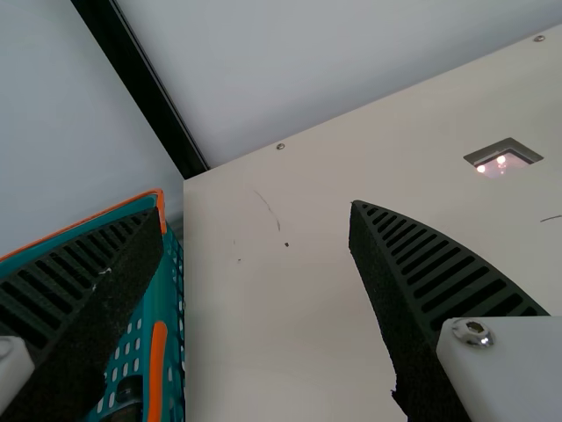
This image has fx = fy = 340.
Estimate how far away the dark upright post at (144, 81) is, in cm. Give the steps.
Real size ≈ 4.4 cm
Edges: (129, 91), (156, 74)
Size in pixels = √((156 - 129)² + (91 - 74)²) = 32 px
Distance from the camera = focal length × real size / size in pixels = 340 × 4.4 / 32 = 46.8 cm
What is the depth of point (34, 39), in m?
0.43
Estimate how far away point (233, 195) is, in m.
0.48
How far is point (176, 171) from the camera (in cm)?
59.0
